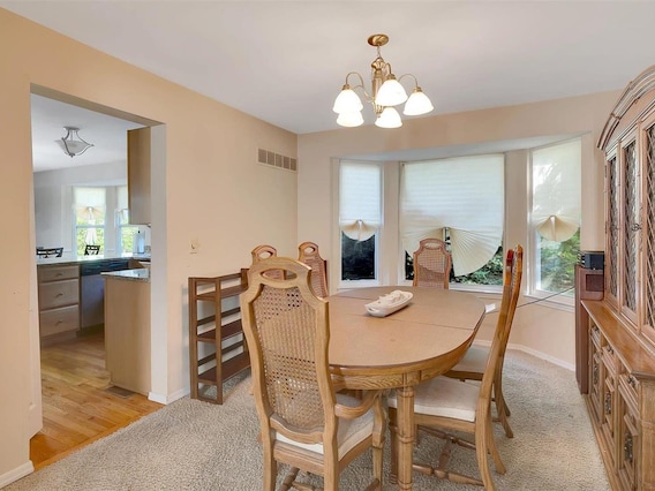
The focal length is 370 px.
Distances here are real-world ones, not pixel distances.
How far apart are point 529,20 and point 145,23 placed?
2191 mm

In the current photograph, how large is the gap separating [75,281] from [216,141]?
2.81 metres

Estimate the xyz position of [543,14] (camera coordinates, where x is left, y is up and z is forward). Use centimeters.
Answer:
(-119, 128, 207)

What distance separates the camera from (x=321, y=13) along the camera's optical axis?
6.57 ft

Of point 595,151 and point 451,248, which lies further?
point 451,248

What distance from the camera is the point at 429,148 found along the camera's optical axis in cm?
397

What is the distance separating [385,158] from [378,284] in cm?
158

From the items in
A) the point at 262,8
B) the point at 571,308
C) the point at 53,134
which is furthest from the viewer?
the point at 53,134

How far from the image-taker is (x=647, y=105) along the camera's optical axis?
172 cm

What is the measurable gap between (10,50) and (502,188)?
4309 mm

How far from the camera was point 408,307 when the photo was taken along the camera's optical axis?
99.6 inches

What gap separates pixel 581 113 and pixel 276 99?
2729mm

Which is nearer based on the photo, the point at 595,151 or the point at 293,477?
the point at 293,477

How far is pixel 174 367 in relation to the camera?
2940 millimetres

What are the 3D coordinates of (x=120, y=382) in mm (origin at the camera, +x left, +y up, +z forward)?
(1769, -1166, 3098)

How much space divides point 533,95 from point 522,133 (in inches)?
13.9

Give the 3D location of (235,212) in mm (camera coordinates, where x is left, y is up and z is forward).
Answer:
(903, 323, 3591)

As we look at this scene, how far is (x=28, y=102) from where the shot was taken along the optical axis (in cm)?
201

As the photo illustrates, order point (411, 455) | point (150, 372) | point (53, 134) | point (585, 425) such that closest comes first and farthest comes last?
1. point (411, 455)
2. point (585, 425)
3. point (150, 372)
4. point (53, 134)

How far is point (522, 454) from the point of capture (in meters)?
2.19

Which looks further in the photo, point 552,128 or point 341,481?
point 552,128

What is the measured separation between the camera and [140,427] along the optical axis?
8.19 ft

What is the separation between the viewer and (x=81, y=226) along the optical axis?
672cm
